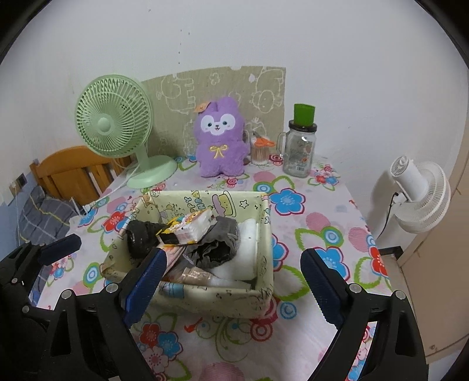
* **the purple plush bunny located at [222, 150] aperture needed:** 12 centimeters.
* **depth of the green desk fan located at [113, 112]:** 29 centimeters.
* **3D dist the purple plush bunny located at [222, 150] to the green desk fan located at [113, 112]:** 28 centimeters.
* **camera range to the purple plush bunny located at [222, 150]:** 44 centimeters.
